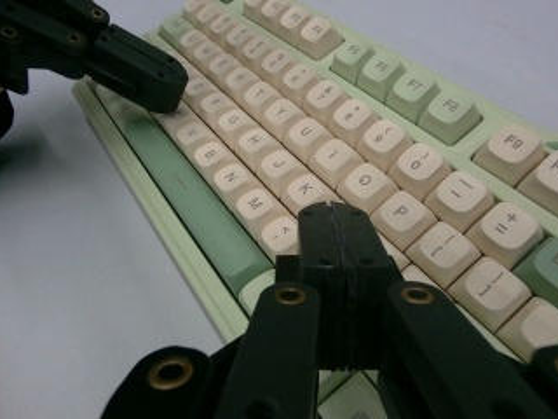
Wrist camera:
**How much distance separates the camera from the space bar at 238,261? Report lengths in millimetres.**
142mm

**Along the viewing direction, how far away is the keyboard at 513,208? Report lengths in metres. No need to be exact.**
0.12m

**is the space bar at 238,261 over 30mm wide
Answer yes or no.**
No

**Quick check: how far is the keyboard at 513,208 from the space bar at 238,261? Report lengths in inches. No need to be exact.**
4in

